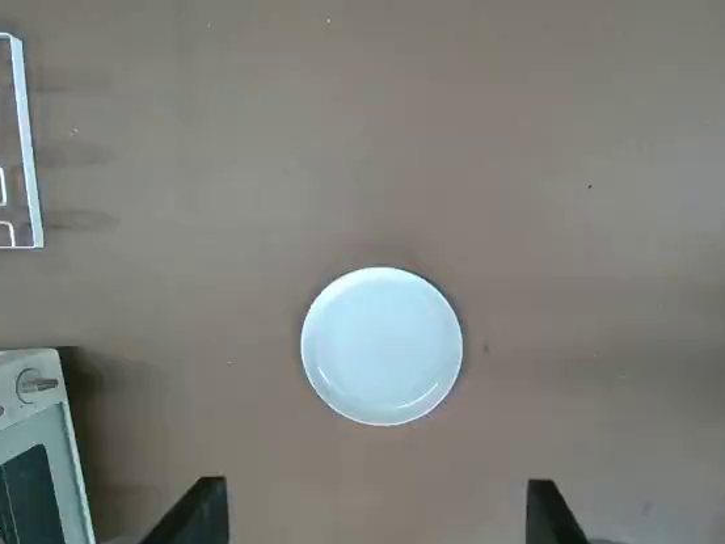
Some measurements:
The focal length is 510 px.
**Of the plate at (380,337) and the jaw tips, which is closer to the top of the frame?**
The plate at (380,337) is closer to the top edge than the jaw tips.

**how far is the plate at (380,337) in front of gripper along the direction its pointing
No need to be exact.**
0.43 metres from the fingertips.

